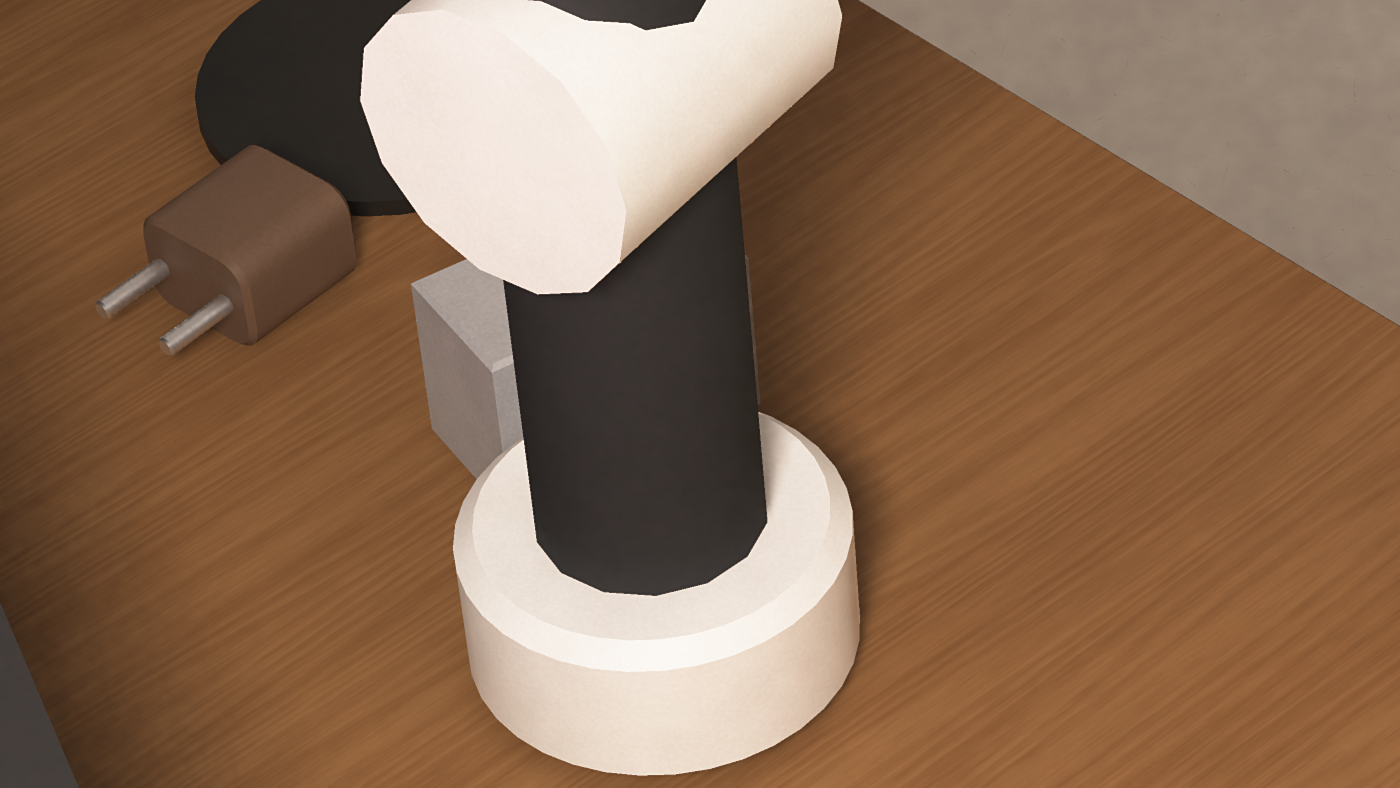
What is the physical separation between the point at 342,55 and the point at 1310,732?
0.29 m

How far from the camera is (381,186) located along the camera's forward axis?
1.04 meters

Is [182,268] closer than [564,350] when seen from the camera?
No

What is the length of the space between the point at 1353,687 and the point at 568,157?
0.20 metres

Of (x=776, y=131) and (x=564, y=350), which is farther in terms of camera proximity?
(x=776, y=131)

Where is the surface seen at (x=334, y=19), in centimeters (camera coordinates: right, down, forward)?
(-8.1, -8.3, 108.2)

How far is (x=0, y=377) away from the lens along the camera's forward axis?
1.00 m

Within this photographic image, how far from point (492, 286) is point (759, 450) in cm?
8.6

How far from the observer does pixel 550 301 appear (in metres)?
0.85

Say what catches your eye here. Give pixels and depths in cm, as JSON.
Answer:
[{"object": "plug", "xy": [242, 249], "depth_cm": 99.2}]

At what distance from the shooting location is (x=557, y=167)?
810 millimetres

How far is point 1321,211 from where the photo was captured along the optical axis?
8.026 feet

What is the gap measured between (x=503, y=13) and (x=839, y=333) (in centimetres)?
20.9

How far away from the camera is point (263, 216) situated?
1.00 m

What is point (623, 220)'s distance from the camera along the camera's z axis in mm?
807

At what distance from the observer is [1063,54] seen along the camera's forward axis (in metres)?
2.56

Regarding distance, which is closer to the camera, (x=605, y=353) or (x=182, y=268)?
(x=605, y=353)

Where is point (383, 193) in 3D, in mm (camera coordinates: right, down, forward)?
(-67, -43, 1034)
